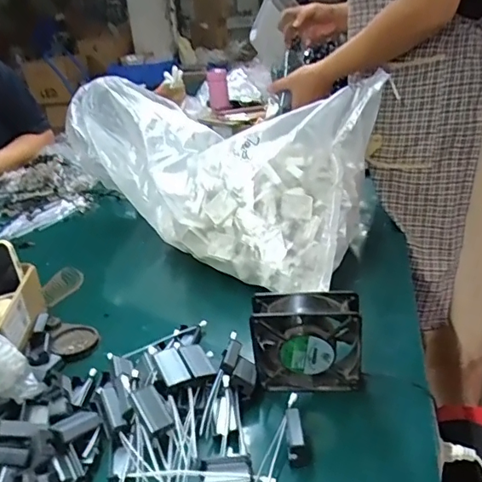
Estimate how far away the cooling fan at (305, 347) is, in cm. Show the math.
Edges: (250, 337), (361, 337)
True size ~ 12.5 cm
Size in the image = 361 - 250 = 111 px
Focal length ~ 510 px
Distance from the camera = focal length * true size / size in the image = 510 * 12.5 / 111 = 57.4 cm
